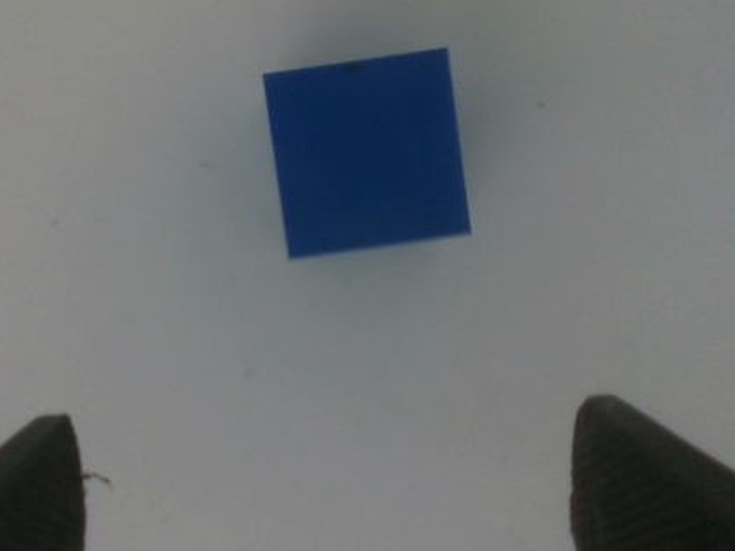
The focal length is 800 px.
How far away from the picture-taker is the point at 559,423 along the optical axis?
27.8cm

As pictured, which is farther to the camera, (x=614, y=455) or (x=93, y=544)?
(x=93, y=544)

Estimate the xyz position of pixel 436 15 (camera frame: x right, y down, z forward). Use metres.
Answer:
(0.023, -0.086, 0.267)

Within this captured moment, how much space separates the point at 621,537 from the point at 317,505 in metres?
0.182

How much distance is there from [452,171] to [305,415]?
103 mm

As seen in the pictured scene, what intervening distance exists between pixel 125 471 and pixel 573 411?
15.3 centimetres

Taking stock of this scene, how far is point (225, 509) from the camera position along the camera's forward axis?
0.273 m

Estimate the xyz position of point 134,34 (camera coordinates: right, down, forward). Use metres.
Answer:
(-0.077, -0.080, 0.261)

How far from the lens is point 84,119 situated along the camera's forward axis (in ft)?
0.858

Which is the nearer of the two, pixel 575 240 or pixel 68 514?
pixel 68 514

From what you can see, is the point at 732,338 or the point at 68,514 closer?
the point at 68,514

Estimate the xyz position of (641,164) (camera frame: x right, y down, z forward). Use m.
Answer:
(0.091, -0.037, 0.274)

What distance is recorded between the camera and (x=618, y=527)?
4.19 inches

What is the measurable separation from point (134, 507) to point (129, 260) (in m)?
0.084

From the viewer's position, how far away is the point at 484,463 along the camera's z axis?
0.277m

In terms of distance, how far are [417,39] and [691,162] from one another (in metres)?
0.100

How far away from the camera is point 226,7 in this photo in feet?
0.860

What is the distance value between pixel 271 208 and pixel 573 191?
101mm

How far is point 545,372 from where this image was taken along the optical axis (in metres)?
0.276

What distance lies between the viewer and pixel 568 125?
0.272 metres

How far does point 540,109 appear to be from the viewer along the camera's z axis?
271 millimetres
